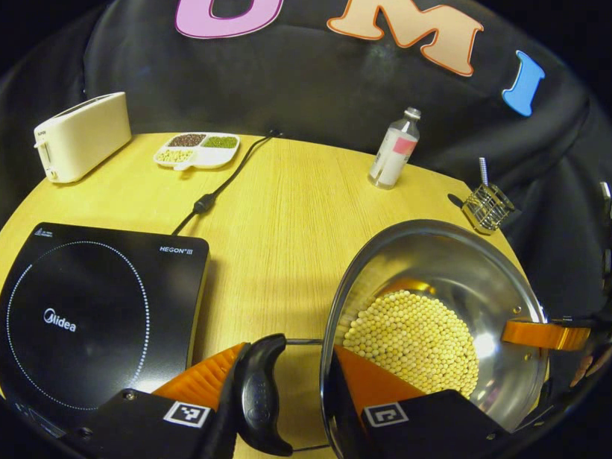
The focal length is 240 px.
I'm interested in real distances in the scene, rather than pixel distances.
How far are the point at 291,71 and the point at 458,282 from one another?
54.1cm

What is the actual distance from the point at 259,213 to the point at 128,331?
0.244m

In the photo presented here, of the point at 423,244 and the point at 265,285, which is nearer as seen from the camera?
the point at 423,244

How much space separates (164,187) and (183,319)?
0.282m

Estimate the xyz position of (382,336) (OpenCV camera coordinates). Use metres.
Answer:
(0.066, 0.101, 0.176)

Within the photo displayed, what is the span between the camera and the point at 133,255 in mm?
178

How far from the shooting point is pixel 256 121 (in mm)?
526

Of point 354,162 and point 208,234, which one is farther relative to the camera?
point 354,162

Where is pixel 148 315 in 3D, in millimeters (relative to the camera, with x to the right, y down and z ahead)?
(-121, 73, 144)

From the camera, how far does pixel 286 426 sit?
139 millimetres

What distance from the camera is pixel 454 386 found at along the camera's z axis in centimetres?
14.6

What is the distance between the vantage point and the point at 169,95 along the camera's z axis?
442 mm

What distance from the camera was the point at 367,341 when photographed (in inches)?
6.64

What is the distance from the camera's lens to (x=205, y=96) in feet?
1.515

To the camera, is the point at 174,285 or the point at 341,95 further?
the point at 341,95

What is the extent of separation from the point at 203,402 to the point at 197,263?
0.481 ft

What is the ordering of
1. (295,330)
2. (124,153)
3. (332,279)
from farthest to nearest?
(124,153) → (332,279) → (295,330)

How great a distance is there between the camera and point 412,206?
1.431 ft

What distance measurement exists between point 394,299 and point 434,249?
6.6 centimetres

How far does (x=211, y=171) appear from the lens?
390mm

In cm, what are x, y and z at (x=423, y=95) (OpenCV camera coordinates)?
(28.3, -36.5, 43.1)

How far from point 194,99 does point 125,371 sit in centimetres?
62.4

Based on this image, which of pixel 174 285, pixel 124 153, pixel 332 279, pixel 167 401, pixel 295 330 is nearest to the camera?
pixel 167 401
